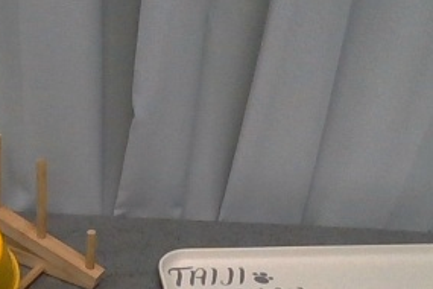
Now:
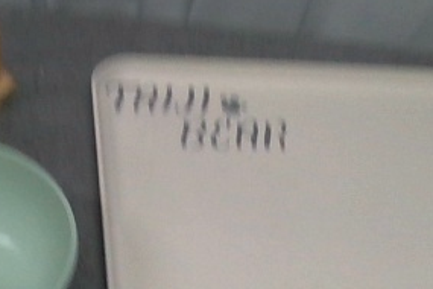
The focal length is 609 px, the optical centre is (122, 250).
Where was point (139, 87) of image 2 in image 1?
[192, 270]
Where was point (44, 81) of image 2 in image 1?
[121, 269]
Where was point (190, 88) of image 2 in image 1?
[230, 269]
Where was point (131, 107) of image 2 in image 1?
[189, 284]
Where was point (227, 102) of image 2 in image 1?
[258, 277]
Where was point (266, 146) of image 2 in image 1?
out of view
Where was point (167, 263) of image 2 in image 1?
out of view
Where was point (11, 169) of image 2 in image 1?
out of view
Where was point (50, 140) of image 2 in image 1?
out of view
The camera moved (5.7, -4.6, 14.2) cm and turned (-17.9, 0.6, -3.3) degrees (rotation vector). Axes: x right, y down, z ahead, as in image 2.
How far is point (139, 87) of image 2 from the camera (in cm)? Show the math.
Match in image 1: (192, 270)
Lens distortion: small
With the camera's turn undone = (192, 270) rotated by (17.9, -0.6, 3.3) degrees = (192, 79)
Parallax in x = 192 - 139 = 53 px
Pixels from centre = 192 - 122 = 70 px
Depth = (focal length * move right - pixels from centre * move ahead) / parallax = (609 * 5.7 - 70 * 14.2) / 53 = (3471.3 - 994) / 53 = 2477.3 / 53 = 46.7 cm
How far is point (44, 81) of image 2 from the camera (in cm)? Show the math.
Match in image 1: (121, 269)
Lens distortion: small
With the camera's turn undone = (121, 269) rotated by (17.9, -0.6, 3.3) degrees = (119, 74)
Parallax in x = 119 - 44 = 75 px
Pixels from centre = 119 - 122 = -3 px
Depth = (focal length * move right - pixels from centre * move ahead) / parallax = (609 * 5.7 - (-3) * 14.2) / 75 = (3471.3 - (-42.6)) / 75 = 3513.9 / 75 = 46.9 cm
